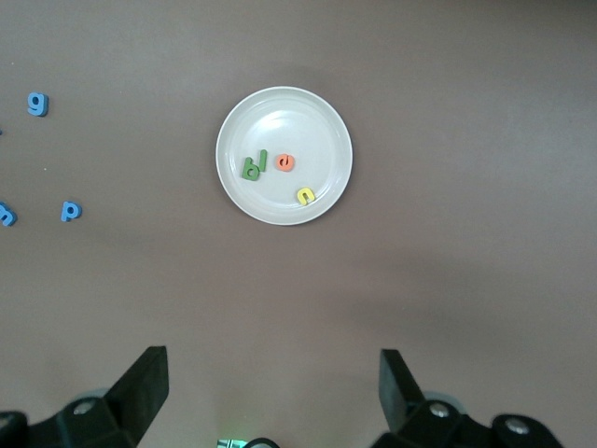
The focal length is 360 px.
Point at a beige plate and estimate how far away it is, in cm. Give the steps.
Position in the image: (280, 118)
Opposite edges: (215, 155), (353, 155)
Size in the image = 353 − 215 = 138 px
Real size ≈ 20.1 cm
Distance = focal length × real size ÷ size in the image = 360 × 20.1 ÷ 138 = 52.4 cm
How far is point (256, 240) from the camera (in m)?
0.58
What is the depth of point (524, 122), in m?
0.53
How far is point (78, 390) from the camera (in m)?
0.65
